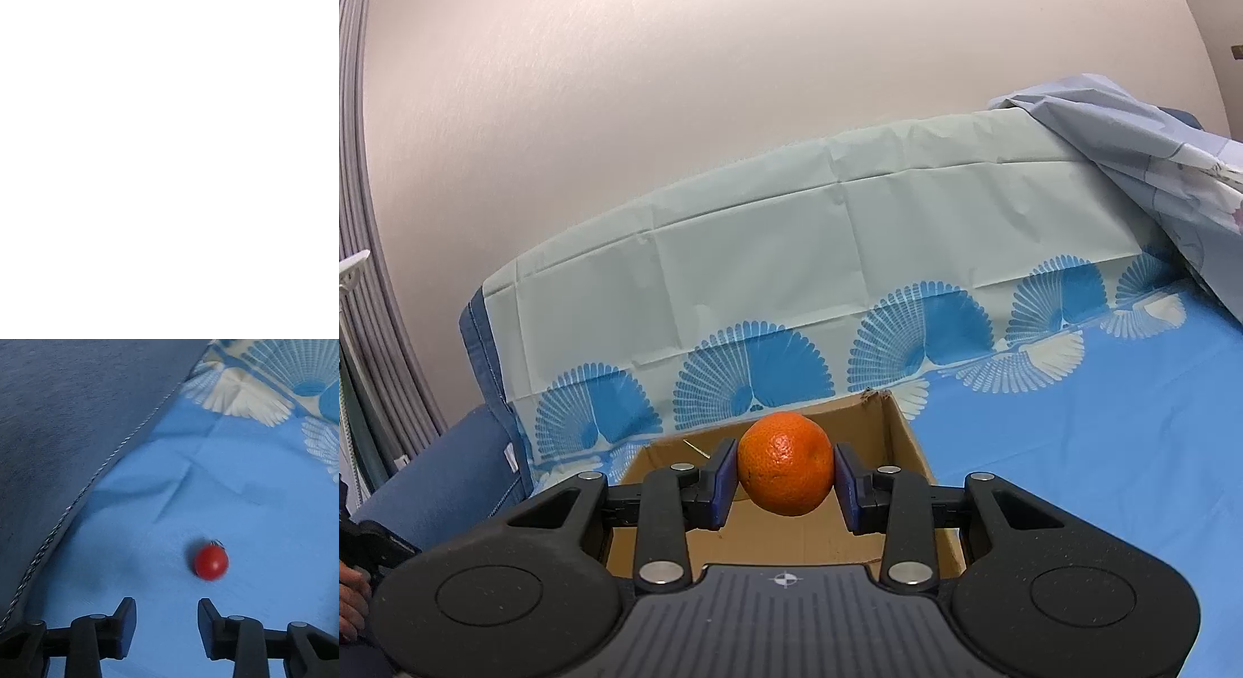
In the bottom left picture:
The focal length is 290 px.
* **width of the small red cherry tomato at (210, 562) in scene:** 3.1 cm
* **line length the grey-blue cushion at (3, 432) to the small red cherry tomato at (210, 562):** 19.2 cm
